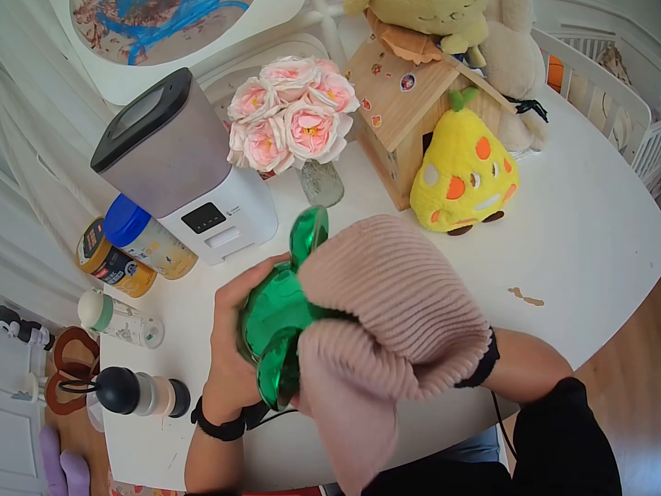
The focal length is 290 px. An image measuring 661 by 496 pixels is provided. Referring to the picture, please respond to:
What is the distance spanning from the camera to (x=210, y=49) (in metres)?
0.404

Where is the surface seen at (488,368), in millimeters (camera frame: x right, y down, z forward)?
(137, 102, 202)

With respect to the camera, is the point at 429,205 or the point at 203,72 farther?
the point at 203,72

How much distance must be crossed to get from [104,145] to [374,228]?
39.8 centimetres

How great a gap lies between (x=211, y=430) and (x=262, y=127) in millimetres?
369

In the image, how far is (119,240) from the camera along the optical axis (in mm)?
404

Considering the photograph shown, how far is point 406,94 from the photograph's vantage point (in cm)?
33.6

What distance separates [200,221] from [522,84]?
58.1 cm

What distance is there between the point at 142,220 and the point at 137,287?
217 mm

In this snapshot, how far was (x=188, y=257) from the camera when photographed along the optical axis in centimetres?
53.1

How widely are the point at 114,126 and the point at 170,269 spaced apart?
305 mm

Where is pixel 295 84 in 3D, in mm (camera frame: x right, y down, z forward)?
(-40, -202, 310)

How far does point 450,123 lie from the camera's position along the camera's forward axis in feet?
1.067

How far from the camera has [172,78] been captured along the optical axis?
0.335 metres

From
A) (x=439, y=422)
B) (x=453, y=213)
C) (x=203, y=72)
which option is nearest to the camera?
(x=439, y=422)

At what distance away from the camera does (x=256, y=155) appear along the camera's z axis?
1.192ft

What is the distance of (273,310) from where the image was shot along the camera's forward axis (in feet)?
0.661

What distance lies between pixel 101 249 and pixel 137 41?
1.367 feet

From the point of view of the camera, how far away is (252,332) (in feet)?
0.654

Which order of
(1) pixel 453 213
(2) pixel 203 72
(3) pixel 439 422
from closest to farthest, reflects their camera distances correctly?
(3) pixel 439 422 → (1) pixel 453 213 → (2) pixel 203 72

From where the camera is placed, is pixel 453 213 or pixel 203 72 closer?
pixel 453 213

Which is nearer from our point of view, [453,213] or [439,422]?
[439,422]

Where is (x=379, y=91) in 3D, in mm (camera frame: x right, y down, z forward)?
(79, -234, 380)
